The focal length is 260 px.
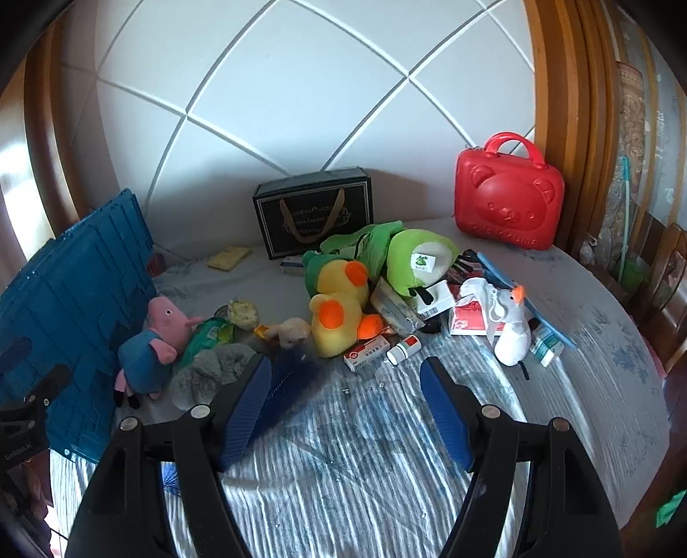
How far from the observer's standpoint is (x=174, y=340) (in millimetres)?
411

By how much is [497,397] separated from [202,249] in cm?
85.5

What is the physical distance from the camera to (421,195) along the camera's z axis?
0.750 m

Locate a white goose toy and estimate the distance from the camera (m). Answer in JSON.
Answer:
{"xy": [510, 330], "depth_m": 0.324}

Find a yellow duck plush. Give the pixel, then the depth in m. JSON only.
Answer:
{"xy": [338, 313], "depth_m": 0.385}

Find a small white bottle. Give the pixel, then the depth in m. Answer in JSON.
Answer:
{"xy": [401, 349], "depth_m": 0.391}

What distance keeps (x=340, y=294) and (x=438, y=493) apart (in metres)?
0.322

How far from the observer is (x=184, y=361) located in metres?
0.378

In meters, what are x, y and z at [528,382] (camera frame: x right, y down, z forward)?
(0.292, 0.144, 0.322)

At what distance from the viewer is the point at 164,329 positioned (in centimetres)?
40.4

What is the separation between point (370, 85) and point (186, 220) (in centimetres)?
65.4

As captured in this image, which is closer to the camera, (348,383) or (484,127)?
(348,383)

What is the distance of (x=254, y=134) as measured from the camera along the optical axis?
1.887 ft

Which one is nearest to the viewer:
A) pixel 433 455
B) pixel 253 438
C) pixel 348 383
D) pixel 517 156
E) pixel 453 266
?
pixel 433 455

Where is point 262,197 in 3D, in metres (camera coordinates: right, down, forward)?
(-0.187, -0.217, 0.568)

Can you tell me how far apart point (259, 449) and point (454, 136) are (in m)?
0.876

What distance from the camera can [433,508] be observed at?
22.0 cm

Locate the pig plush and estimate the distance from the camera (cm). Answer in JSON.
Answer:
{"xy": [153, 343], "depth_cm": 36.4}

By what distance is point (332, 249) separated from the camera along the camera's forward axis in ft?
1.907

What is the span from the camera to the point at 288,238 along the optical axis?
640mm

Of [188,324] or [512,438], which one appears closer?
[512,438]

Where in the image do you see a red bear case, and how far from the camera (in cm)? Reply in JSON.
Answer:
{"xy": [508, 201], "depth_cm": 52.0}

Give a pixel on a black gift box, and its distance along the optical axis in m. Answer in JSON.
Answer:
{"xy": [313, 216], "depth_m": 0.611}
